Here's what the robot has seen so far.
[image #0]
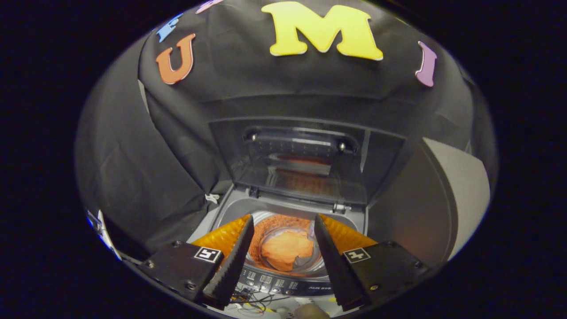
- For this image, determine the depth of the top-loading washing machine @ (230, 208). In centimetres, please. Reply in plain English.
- Roughly 34.5 cm.
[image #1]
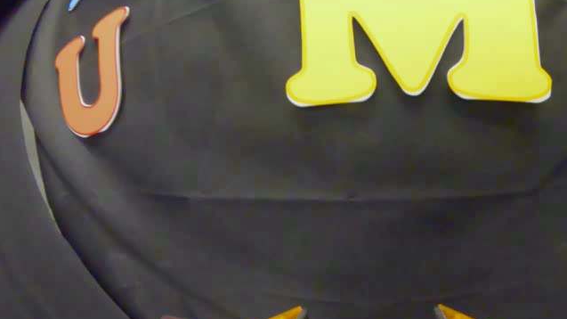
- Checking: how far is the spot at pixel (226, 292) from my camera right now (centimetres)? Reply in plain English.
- About 64.5 cm from the camera.
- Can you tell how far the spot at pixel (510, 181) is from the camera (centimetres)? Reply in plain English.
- 34.3 cm, roughly.
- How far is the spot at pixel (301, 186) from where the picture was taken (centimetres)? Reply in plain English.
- Roughly 45.7 cm from the viewpoint.
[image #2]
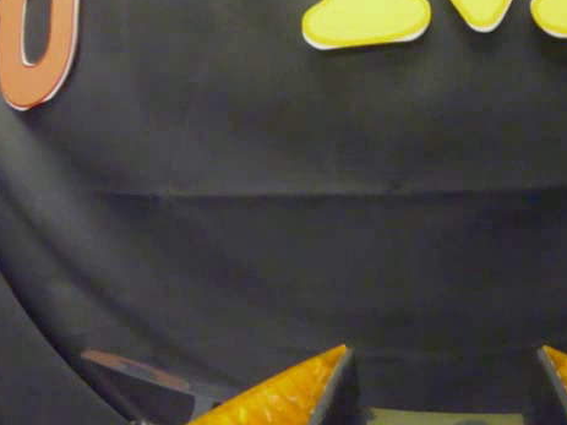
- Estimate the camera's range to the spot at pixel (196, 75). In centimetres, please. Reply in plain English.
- The camera is 42.3 cm from the spot at pixel (196, 75).
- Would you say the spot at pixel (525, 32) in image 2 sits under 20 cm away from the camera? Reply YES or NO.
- NO
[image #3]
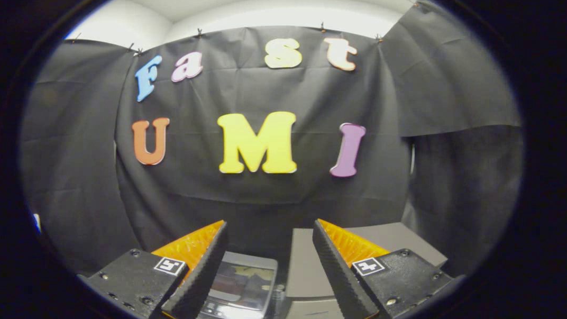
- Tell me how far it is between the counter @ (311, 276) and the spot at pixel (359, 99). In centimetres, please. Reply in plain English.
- Around 85.0 cm.
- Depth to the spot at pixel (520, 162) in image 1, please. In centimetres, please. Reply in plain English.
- Around 32.6 cm.
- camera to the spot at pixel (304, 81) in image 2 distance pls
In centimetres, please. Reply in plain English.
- 38.4 cm, roughly.
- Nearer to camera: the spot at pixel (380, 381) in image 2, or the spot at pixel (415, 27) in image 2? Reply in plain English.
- The closer one is the spot at pixel (415, 27) in image 2.
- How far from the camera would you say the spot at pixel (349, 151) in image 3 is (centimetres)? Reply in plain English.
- It's 77.2 cm away.
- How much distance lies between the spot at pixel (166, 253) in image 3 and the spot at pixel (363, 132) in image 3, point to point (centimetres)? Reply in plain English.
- Somewhere around 86.5 cm.
